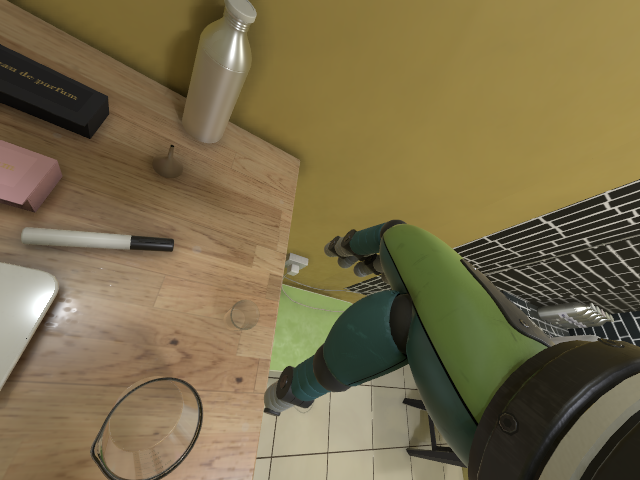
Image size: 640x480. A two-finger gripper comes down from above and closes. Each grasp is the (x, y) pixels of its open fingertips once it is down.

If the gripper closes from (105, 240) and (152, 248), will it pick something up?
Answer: No

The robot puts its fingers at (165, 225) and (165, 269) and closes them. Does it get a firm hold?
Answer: No

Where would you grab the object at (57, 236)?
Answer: [[104, 258], [108, 228]]

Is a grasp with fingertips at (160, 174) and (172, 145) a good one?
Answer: Yes

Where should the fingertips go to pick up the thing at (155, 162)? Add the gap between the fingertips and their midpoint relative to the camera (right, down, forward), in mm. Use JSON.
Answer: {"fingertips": [[161, 142], [177, 179]], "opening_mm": 63, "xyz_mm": [-220, -116, 372]}

